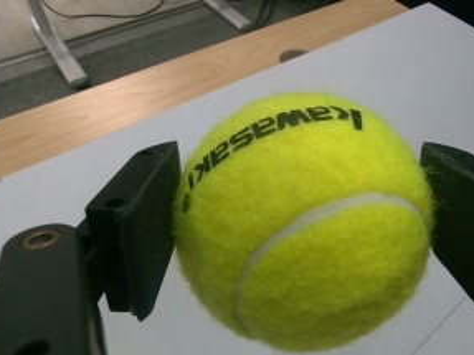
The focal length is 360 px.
(1) Can you estimate how wide the tennis ball actually is?
Options: 15 cm | 7 cm
Solution: 7 cm
(2) Estimate the distance between the camera and the tennis ball.
Options: 8 cm | 15 cm
Solution: 8 cm
